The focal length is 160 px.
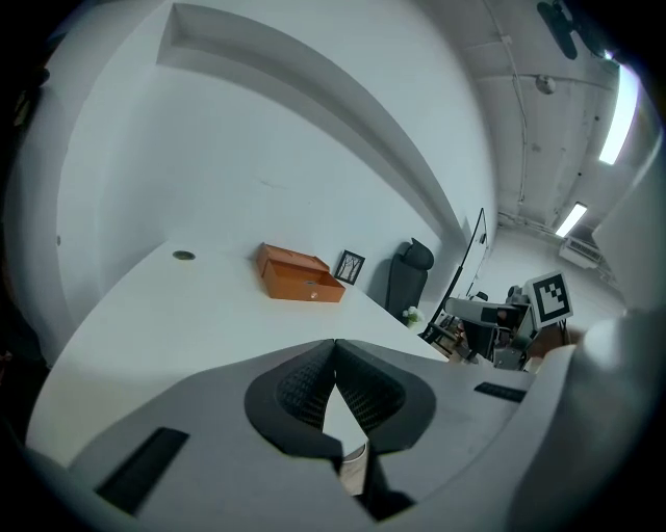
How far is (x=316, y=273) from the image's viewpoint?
2.155 ft

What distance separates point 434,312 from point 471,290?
0.835 meters

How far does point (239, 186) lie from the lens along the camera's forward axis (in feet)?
1.613

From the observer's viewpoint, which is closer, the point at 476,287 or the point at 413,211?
the point at 413,211

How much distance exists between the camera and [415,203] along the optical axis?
1.065 m

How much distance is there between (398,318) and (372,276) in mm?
414

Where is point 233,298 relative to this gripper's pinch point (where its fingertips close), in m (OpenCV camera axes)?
(-0.261, 0.030, 0.239)

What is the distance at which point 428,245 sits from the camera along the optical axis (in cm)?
138.8

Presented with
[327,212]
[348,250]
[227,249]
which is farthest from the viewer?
[348,250]

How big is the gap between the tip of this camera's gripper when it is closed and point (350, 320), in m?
0.407

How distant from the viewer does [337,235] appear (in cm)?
80.3

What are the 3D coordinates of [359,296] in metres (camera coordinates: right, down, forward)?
(0.119, 0.153, 0.750)

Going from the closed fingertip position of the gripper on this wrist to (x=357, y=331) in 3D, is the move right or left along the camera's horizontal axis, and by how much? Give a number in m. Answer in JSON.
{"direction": "right", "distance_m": 0.059}

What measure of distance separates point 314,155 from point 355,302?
0.659 meters

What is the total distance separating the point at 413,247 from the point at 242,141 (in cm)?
115.9

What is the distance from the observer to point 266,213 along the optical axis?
22.96 inches

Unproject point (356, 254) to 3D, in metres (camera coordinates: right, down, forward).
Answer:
(0.127, -0.067, 0.921)

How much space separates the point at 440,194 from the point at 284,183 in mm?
1091

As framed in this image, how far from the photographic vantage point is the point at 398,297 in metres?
1.100

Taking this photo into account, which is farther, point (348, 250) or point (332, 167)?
point (348, 250)

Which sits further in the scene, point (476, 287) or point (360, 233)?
point (476, 287)

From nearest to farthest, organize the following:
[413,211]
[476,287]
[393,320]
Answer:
[393,320] < [413,211] < [476,287]

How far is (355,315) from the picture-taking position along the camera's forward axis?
1.780 feet

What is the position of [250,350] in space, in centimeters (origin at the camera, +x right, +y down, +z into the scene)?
(-15.1, 15.3, 24.0)

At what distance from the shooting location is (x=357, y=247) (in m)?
0.906

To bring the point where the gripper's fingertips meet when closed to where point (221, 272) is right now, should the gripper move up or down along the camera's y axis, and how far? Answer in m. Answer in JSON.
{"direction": "up", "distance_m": 0.030}

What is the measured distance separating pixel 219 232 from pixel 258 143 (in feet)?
1.197
